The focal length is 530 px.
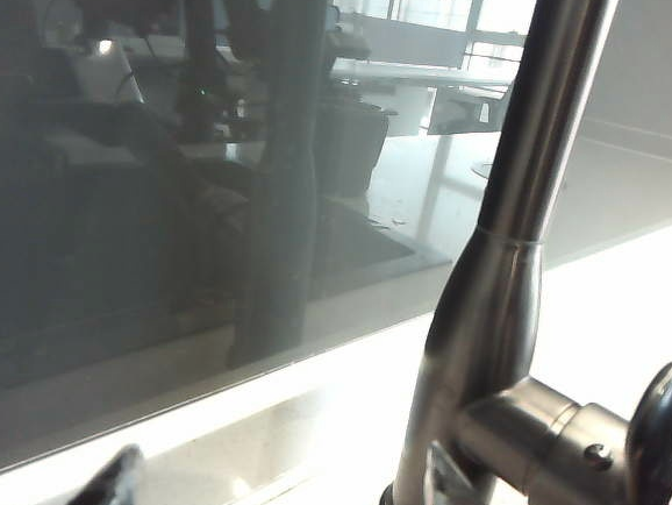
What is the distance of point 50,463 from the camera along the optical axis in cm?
17.7

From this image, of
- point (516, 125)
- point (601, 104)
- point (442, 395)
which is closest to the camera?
point (516, 125)

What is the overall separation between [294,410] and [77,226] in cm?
12.1

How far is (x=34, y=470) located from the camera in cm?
17.4

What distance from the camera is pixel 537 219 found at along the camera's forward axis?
0.579 feet

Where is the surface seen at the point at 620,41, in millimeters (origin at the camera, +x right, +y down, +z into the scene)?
(189, -140, 353)

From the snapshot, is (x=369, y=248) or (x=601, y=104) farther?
(x=601, y=104)

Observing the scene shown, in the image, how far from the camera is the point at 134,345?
191 millimetres

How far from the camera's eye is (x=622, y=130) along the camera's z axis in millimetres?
411

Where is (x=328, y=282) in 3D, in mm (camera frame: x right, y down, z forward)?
(-4, 14, 246)

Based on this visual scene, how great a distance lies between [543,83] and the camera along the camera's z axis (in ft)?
0.53

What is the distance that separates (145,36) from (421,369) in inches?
5.88

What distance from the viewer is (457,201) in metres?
0.29

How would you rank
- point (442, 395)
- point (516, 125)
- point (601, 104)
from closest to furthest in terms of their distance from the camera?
point (516, 125) < point (442, 395) < point (601, 104)

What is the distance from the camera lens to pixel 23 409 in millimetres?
173

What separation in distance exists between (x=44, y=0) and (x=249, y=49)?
61mm

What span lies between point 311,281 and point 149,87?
10.9 cm

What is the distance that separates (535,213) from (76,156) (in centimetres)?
14.4

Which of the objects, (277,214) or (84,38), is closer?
(84,38)

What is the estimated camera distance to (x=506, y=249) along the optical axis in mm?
180

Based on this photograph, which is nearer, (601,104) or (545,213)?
(545,213)

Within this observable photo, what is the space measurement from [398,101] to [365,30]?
37 millimetres

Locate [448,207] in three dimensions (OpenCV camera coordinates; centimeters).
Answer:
(6.1, -2.5, 28.9)
